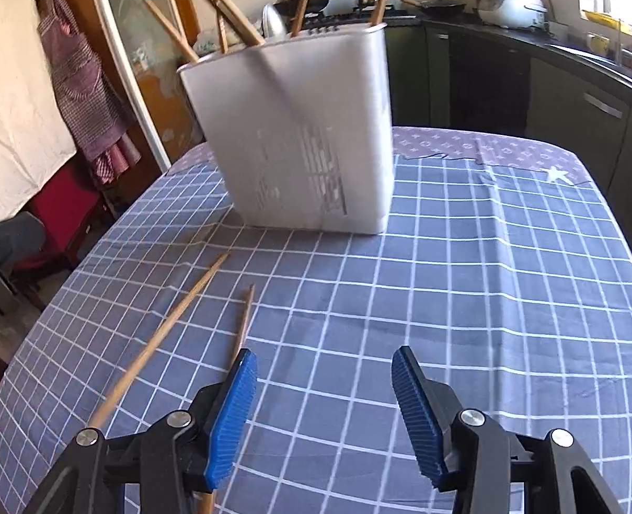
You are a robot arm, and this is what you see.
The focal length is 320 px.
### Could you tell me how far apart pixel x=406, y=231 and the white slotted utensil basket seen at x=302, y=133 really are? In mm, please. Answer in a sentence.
Measured in 3D, the distance from pixel x=406, y=231 to the white slotted utensil basket seen at x=302, y=133 is 113mm.

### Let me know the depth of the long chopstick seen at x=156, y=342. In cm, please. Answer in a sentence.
The long chopstick seen at x=156, y=342 appears at a camera distance of 22cm.

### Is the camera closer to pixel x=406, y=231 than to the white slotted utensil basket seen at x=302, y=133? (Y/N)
N

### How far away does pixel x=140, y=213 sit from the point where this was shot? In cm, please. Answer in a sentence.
The z-distance from the camera to pixel x=140, y=213 is 38cm.

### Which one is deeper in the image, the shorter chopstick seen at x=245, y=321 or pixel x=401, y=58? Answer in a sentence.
Of pixel x=401, y=58 and the shorter chopstick seen at x=245, y=321, the one farther from the camera is pixel x=401, y=58.

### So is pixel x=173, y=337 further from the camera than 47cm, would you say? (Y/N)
N

